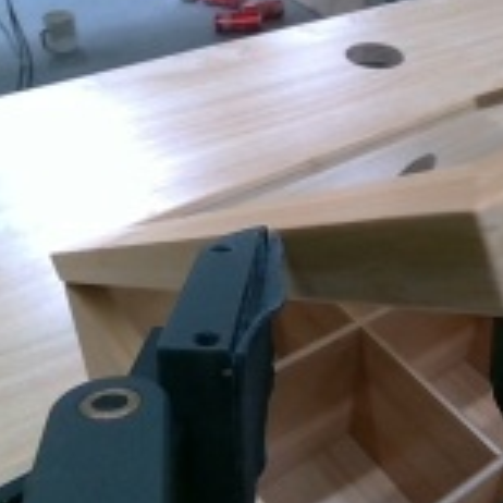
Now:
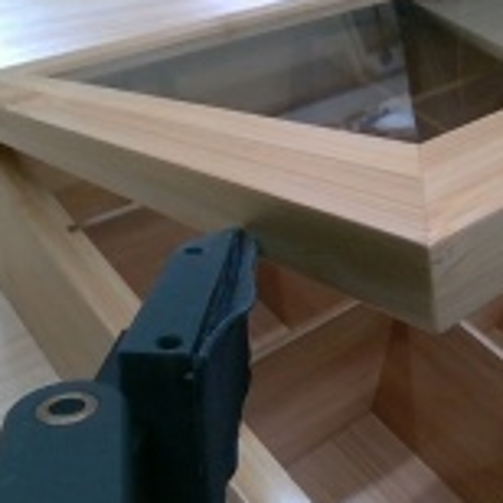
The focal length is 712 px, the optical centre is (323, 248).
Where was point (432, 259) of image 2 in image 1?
moved
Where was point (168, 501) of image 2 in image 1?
on the gripper
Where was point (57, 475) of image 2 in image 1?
on the gripper
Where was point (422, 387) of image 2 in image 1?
out of view
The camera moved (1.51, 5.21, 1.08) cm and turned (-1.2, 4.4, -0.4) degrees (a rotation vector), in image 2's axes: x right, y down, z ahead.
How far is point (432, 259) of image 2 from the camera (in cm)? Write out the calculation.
In image 1: it moved, so can't triangulate
Depth ≈ 7.7 cm
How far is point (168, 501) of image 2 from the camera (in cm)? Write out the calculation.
In image 1: it moves with the camera, so can't triangulate
Depth ≈ 7.6 cm
